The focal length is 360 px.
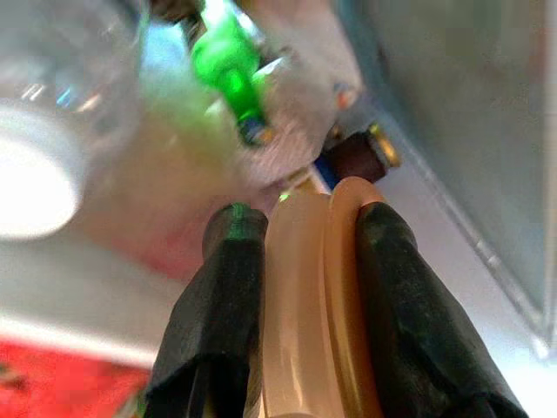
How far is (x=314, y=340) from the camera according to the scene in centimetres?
6.6

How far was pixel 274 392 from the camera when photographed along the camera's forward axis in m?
0.064

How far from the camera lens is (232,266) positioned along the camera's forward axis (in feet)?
0.228

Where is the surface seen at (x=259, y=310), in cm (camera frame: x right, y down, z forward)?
(-0.4, 1.9, 6.6)

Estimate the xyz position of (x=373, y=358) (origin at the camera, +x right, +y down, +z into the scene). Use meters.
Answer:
(0.017, 0.028, 0.066)

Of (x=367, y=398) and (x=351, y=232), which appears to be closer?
(x=367, y=398)

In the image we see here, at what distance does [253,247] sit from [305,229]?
14mm

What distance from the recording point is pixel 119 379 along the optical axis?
0.207m

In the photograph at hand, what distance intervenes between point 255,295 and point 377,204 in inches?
1.65

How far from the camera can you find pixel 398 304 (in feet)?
0.197

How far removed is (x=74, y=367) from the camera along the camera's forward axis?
200 mm

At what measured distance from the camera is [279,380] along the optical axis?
0.064m

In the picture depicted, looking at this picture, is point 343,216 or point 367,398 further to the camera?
point 343,216

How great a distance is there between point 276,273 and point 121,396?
189mm

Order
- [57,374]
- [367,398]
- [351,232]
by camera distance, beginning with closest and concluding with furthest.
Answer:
[367,398]
[351,232]
[57,374]

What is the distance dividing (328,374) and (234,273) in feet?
0.082

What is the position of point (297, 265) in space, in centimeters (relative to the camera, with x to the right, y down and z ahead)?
(0.3, 1.2, 7.5)

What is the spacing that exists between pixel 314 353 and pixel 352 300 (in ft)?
0.044

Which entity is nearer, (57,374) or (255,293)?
(255,293)

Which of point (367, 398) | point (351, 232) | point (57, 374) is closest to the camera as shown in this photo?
point (367, 398)

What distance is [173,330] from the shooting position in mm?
63

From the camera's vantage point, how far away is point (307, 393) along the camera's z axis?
6.1 centimetres
